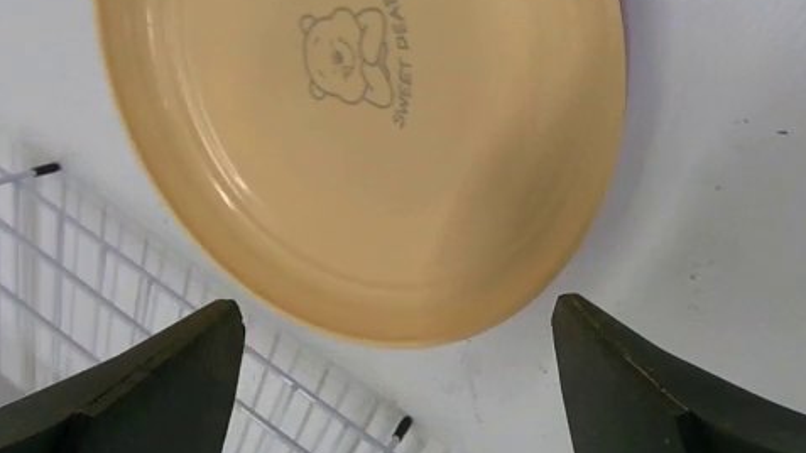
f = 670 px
Q: Which way, and how far, should the hand shift sideways to be centered on the tan plate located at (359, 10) (millimeters)?
A: Left 15 millimetres
Q: If you want to line up with the dish rack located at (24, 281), is it a left or a right move?
A: Left
Q: What's the approach-axis offset to the tan plate from the fingertips (millimeters)?
A: 116 millimetres
Q: Going 80 millimetres along the direction the fingers point: short of the dish rack still?
A: Yes
